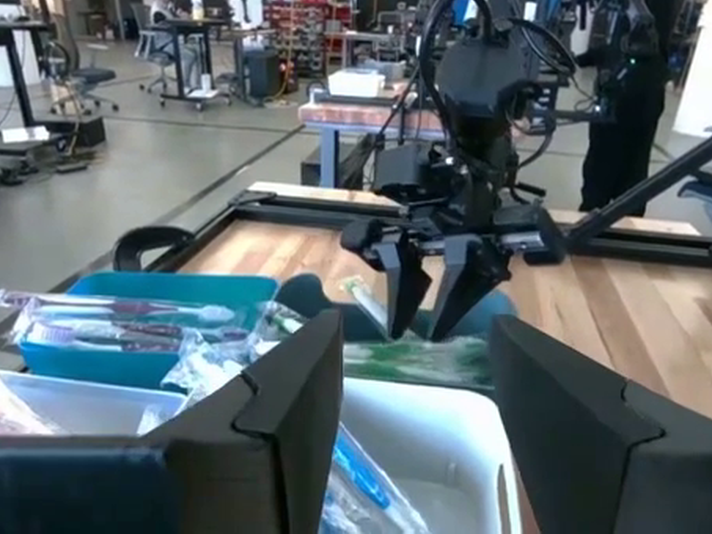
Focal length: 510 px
fingers to the teal bin at pixel (234, 291) forward along the gripper's pointing direction: 13.9 in
required lateral move for the teal bin at pixel (234, 291): Left
